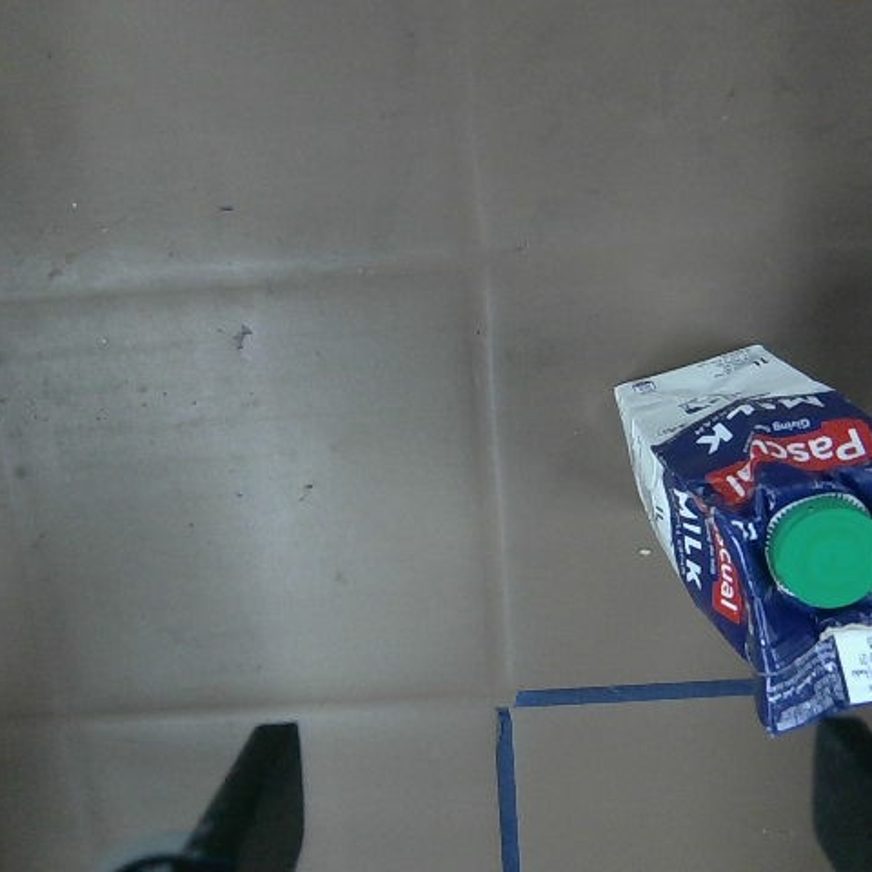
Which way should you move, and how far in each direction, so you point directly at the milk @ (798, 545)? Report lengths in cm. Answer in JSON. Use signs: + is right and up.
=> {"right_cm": 7.4, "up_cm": 1.9}
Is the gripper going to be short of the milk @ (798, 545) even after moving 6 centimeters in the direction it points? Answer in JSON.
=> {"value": true}
